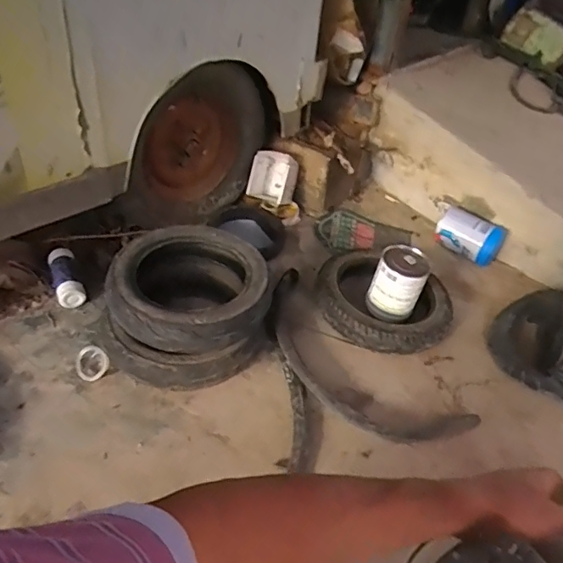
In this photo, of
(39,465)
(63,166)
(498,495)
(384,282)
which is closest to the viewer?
(498,495)

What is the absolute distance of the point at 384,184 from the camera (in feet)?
6.297

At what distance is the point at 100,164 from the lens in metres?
1.203

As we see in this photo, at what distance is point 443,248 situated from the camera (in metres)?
1.744

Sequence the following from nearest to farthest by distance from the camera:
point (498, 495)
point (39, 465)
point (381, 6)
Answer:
point (498, 495) < point (39, 465) < point (381, 6)

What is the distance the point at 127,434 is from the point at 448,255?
3.806 ft

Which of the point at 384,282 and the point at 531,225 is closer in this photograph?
the point at 384,282

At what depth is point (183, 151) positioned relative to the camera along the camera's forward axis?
152.3 centimetres

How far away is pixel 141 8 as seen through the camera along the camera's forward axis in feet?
3.519

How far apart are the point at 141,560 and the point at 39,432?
33.93 inches

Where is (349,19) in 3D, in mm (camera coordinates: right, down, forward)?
(202, -773, 1543)

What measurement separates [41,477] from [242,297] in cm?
53.3

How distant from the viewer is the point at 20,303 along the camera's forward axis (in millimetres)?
1309

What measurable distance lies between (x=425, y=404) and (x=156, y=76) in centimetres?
96.1

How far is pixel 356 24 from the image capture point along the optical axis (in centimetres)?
157.9

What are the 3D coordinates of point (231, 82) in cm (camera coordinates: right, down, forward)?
(-13.7, -55.0, 144.4)

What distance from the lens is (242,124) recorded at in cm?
155.7

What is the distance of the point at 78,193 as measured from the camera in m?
1.184

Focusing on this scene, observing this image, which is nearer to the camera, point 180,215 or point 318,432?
point 318,432

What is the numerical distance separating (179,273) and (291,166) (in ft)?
1.817

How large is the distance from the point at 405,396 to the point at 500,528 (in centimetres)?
78.3

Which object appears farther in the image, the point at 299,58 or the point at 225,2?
the point at 299,58

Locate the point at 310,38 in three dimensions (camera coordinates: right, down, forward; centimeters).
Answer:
(8.4, -69.6, 149.6)
